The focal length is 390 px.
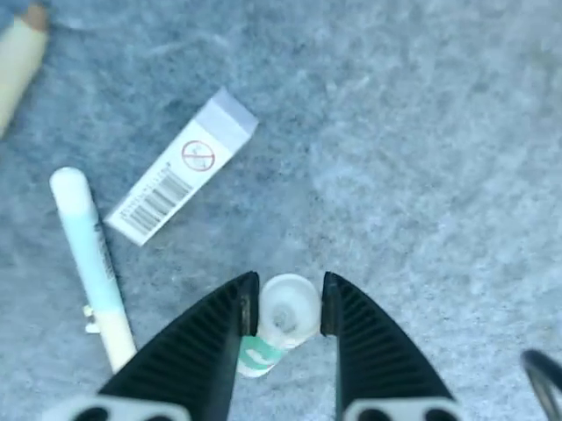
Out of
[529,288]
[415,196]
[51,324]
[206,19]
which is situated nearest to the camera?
[206,19]

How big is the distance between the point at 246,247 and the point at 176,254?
0.095ft

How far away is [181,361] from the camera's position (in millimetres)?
88

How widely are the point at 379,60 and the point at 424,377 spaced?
8.6 centimetres

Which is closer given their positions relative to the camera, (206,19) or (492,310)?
(206,19)

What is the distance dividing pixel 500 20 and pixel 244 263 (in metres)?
0.119

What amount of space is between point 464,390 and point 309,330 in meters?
0.124

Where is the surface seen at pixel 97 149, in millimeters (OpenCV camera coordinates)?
(-66, -21, 136)

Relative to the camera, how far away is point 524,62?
0.377ft

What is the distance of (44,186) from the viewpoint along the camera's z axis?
0.145 m

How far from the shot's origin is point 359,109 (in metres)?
0.125

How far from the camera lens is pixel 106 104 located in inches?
5.02

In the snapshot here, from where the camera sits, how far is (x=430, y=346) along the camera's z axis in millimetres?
183

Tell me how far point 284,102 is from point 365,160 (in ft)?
0.110

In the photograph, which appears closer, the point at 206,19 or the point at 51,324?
the point at 206,19

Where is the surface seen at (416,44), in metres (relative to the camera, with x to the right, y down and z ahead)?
(0.036, -0.048, 0.114)

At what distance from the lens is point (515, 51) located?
4.46 inches

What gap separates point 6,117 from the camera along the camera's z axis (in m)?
0.125

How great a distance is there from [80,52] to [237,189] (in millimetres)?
64

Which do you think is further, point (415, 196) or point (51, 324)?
point (51, 324)

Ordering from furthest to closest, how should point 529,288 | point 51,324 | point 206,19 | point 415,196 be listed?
point 51,324 → point 529,288 → point 415,196 → point 206,19

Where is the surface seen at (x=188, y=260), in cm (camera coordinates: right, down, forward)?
(-4.2, 2.0, 16.1)

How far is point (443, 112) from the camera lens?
12.4 centimetres
